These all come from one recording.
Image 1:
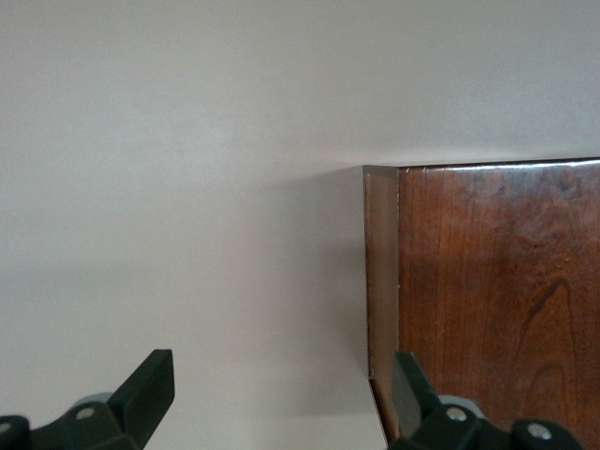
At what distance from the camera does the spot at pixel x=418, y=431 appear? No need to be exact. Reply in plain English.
Looking through the camera, the spot at pixel x=418, y=431 is about 4 inches away.
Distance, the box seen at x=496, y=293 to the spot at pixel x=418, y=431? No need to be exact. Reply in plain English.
A straight line from the box seen at x=496, y=293 to the spot at pixel x=418, y=431 would be 12 inches long.
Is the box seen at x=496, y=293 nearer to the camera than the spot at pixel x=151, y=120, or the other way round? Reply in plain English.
Of the spot at pixel x=151, y=120 and the box seen at x=496, y=293, the camera is closer to the box seen at x=496, y=293.
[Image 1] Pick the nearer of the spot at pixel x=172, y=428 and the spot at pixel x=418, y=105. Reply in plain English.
Weighing the spot at pixel x=172, y=428 against the spot at pixel x=418, y=105 for camera distance, the nearer is the spot at pixel x=418, y=105.
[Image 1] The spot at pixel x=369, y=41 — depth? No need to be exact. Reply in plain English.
Measured from the camera, the spot at pixel x=369, y=41 is 21 inches away.
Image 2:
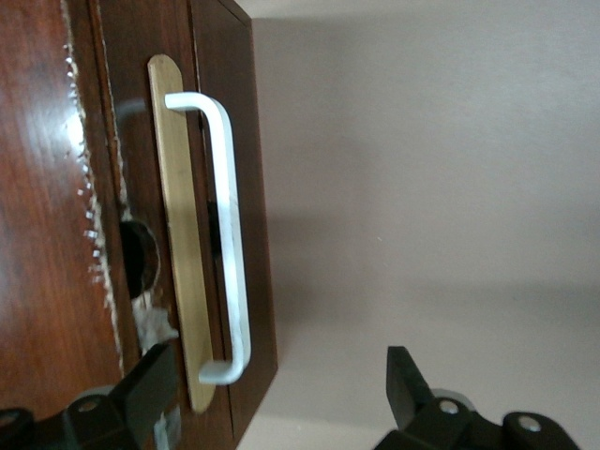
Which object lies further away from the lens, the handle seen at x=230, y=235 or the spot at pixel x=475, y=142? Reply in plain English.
When the handle seen at x=230, y=235 and the spot at pixel x=475, y=142 are compared by camera distance, the farther is the spot at pixel x=475, y=142.
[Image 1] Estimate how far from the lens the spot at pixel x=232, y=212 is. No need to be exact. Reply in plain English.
The camera is separated from the spot at pixel x=232, y=212 by 22 inches.
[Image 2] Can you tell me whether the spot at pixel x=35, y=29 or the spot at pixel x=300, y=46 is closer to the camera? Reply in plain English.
Comparing how far the spot at pixel x=35, y=29 and the spot at pixel x=300, y=46 are from the camera, the nearer is the spot at pixel x=35, y=29.
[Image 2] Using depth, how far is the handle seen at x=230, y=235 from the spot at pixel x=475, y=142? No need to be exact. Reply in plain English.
Straight-line distance, the handle seen at x=230, y=235 to the spot at pixel x=475, y=142: 9 inches.
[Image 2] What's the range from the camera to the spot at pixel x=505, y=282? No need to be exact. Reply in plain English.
From the lens, the spot at pixel x=505, y=282 is about 12 inches away.
